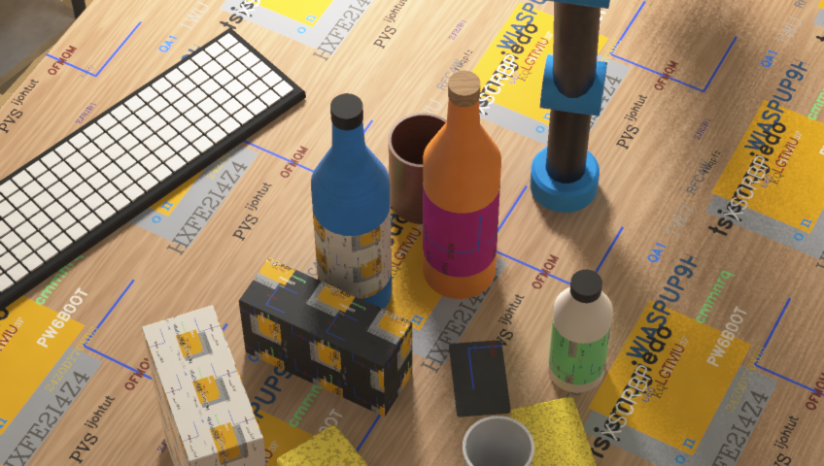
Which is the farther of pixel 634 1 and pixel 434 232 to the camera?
pixel 634 1

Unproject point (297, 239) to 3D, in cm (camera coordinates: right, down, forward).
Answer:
(-12.0, 0.7, 209.1)

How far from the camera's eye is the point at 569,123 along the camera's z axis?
2007 mm

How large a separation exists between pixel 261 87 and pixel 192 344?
49.0cm

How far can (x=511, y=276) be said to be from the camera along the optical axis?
2.062 metres

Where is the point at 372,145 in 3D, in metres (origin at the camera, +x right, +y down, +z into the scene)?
(-0.043, -0.096, 2.164)

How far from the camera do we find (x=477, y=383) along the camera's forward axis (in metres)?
1.985

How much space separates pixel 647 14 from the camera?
2.274 meters

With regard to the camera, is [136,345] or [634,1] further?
[634,1]

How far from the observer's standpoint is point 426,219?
1971mm

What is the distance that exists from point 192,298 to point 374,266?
210mm

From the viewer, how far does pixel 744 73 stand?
2.222 m

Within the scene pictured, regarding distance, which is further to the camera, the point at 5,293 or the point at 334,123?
the point at 5,293

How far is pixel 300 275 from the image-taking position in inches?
76.69

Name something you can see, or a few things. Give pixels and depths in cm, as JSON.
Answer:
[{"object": "box", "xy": [201, 393], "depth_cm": 174.6}]

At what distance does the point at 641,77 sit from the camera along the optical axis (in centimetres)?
221.9

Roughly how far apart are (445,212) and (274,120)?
1.088 ft

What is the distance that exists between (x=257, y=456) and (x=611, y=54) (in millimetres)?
732
